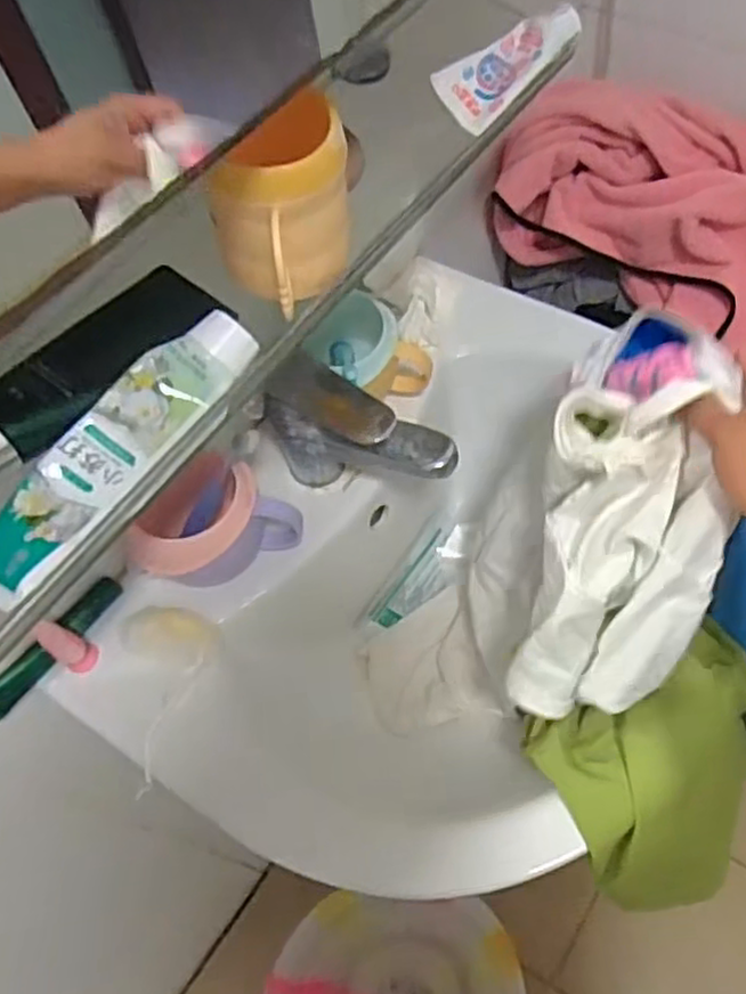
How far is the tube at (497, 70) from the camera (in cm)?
55.4
